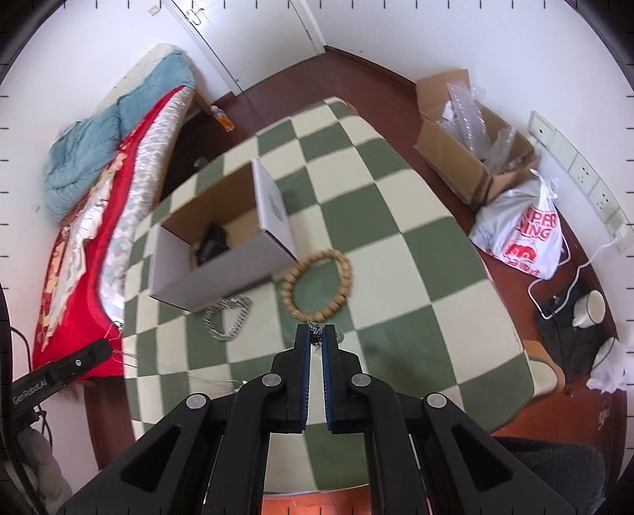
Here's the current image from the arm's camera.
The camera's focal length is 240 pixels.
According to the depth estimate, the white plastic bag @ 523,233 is 16 inches from the camera.
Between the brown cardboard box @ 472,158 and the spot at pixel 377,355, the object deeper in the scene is the brown cardboard box @ 472,158.
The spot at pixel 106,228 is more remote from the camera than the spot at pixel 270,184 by 9 inches.
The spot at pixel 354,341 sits 8 inches from the camera.
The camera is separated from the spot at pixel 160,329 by 12 inches.
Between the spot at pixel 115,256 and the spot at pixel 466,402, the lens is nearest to the spot at pixel 466,402.
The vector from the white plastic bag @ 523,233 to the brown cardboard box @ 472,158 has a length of 9 inches.
